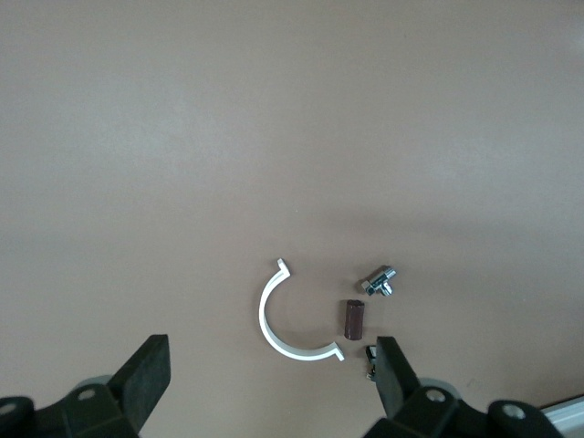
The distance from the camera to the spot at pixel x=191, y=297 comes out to 58.7 centimeters.
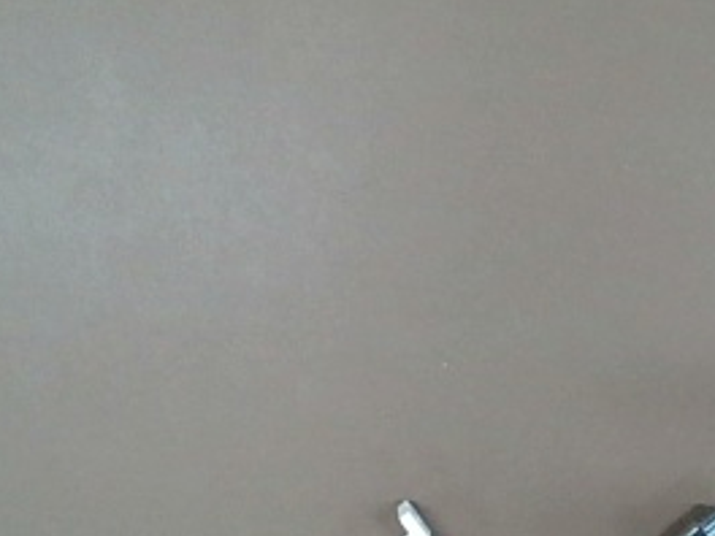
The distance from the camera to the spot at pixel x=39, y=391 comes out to 62.8 centimeters.
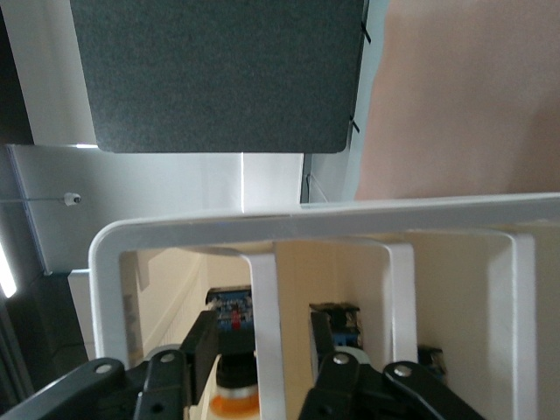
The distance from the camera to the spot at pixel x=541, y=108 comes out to 26.4 centimeters.
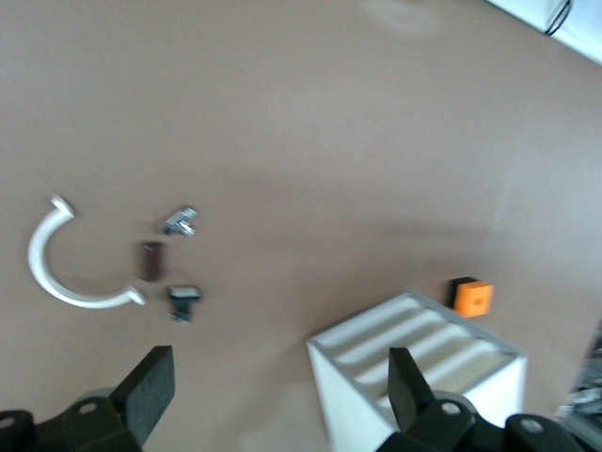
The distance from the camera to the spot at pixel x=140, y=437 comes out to 8.5 centimeters.
